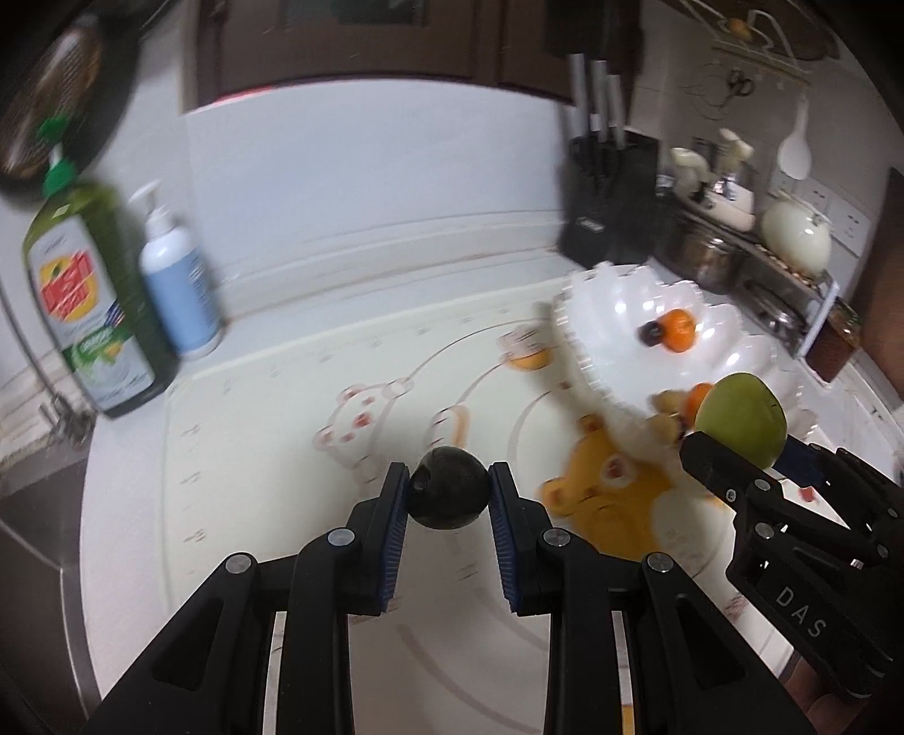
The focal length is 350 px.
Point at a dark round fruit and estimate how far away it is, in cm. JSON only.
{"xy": [450, 495], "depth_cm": 10.8}
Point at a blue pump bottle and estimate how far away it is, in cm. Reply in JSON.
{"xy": [178, 283], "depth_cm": 23.8}
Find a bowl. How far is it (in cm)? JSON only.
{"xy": [611, 300], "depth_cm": 33.6}
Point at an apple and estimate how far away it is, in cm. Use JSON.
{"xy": [742, 422], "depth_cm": 10.0}
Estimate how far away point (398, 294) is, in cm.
39.1
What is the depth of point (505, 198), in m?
0.449
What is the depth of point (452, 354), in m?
0.319
